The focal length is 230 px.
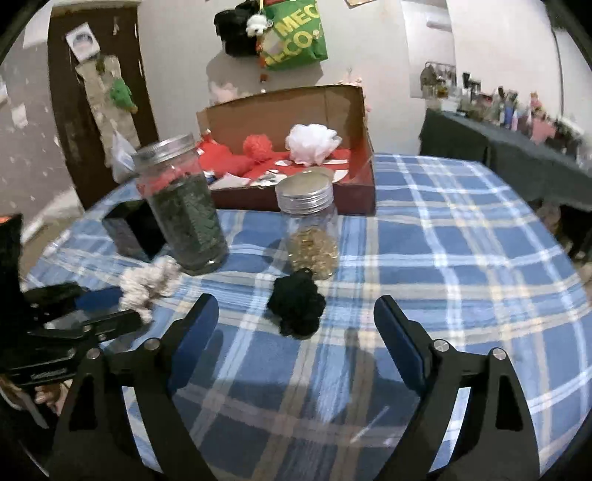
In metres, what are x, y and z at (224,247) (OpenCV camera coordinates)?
(-0.070, 0.011, 0.221)

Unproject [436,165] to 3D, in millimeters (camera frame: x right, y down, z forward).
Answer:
(271, -135, 360)

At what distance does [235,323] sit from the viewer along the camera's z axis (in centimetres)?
16.1

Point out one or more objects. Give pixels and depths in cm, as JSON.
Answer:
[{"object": "black fuzzy soft toy", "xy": [296, 305], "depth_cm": 13.9}, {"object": "white pom-pom", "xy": [313, 142], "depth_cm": 36.8}, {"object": "open cardboard box", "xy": [355, 122], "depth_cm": 41.3}]

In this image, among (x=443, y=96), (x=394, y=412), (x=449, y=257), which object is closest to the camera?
(x=394, y=412)

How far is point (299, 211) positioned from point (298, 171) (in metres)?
0.249

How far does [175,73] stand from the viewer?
1.123 metres

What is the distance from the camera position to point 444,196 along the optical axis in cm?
26.6

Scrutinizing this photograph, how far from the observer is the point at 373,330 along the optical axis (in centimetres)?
14.1

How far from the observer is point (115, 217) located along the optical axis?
8.07 inches

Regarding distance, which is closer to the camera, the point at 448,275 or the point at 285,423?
the point at 285,423

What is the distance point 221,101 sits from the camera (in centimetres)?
113.5

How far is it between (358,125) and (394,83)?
90.4 cm

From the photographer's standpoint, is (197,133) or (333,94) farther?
(197,133)

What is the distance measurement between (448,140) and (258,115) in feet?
2.664

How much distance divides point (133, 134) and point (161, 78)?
1.526ft

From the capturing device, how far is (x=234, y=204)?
0.277 metres

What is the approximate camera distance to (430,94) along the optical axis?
0.911 meters
